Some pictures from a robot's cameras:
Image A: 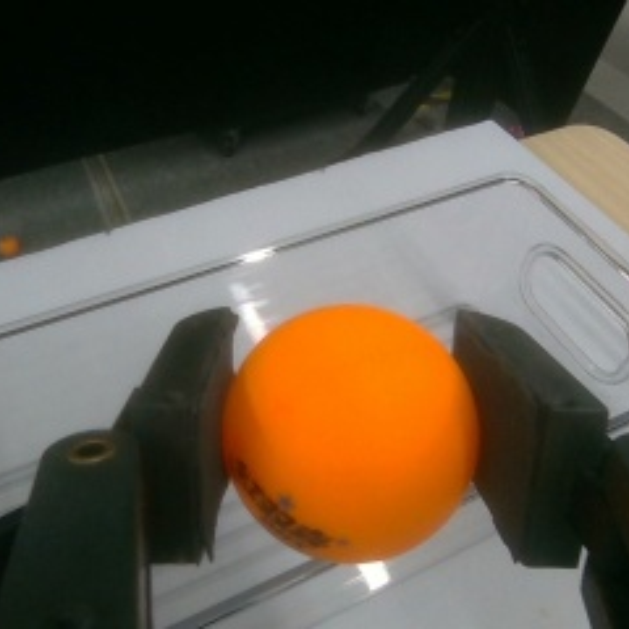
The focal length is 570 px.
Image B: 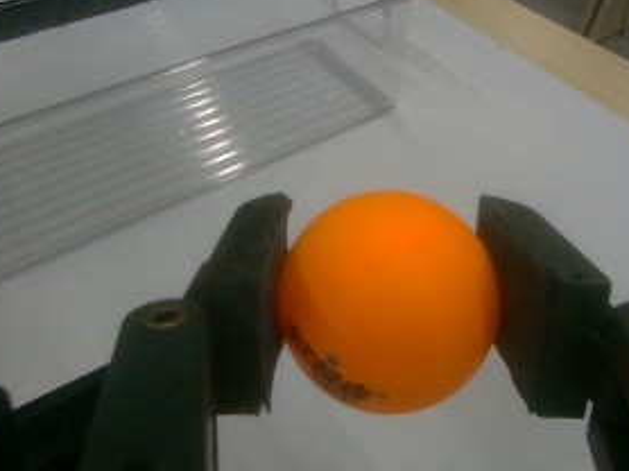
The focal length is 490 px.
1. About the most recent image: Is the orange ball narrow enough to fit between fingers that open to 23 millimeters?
No
